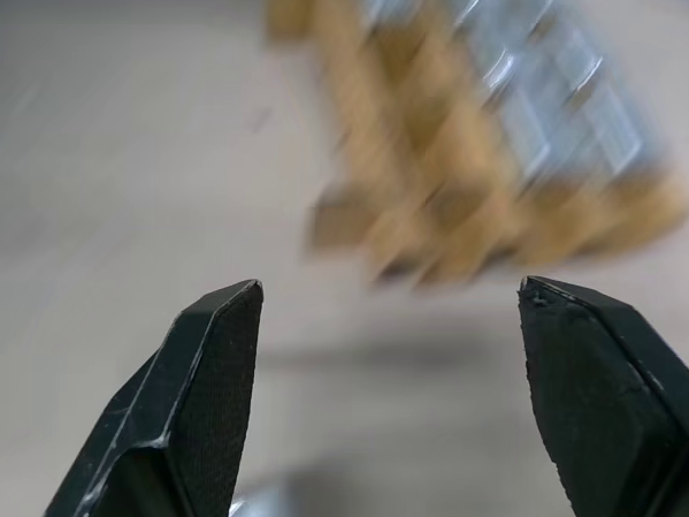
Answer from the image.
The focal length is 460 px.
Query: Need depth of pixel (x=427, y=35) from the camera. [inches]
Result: 8.4in
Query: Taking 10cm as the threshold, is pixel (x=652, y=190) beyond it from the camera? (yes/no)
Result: yes
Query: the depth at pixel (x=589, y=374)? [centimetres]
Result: 7.1cm
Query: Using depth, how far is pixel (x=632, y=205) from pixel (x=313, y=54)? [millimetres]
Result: 173mm
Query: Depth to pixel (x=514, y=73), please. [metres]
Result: 0.210m
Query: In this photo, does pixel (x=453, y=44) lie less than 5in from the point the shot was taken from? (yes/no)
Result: no
